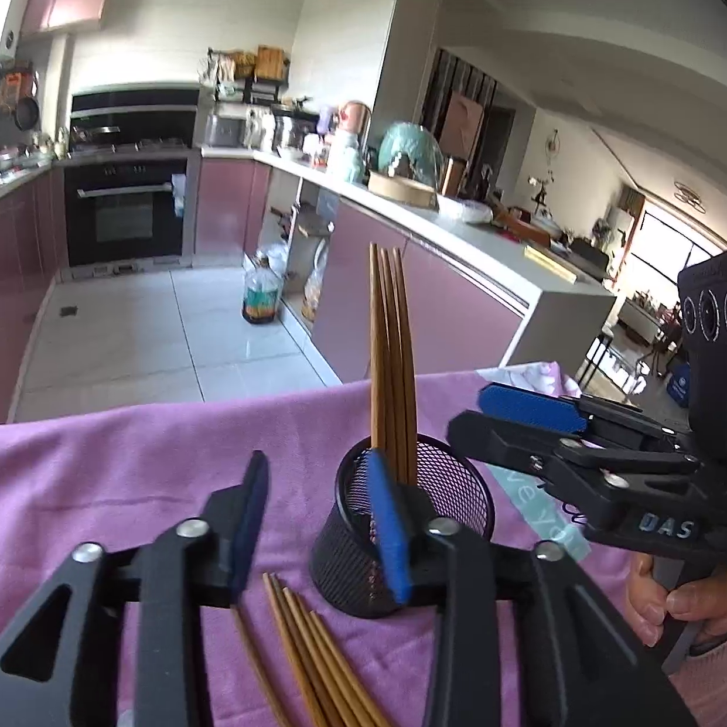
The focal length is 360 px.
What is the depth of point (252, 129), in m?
1.946
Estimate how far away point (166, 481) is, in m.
0.242
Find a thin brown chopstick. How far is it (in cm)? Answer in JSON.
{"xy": [251, 648], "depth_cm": 16.4}
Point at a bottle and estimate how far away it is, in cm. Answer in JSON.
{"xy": [260, 294], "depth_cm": 174.5}
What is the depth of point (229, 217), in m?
2.141
